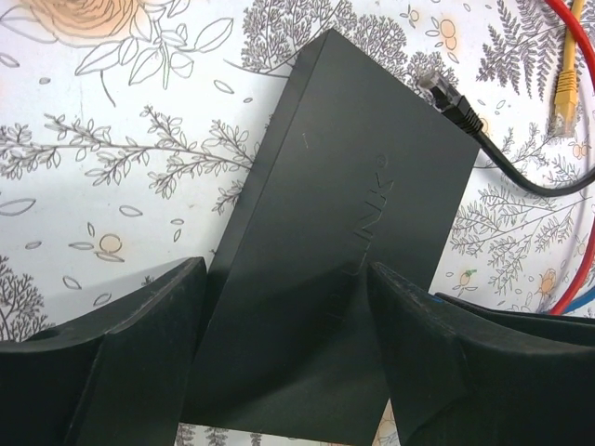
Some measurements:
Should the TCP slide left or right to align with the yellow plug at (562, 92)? right
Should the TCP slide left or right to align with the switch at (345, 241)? right
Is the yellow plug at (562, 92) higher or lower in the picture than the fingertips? higher
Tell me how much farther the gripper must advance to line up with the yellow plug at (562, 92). approx. 5.6 in
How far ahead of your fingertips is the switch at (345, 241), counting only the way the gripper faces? approx. 0.4 in
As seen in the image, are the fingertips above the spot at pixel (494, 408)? yes
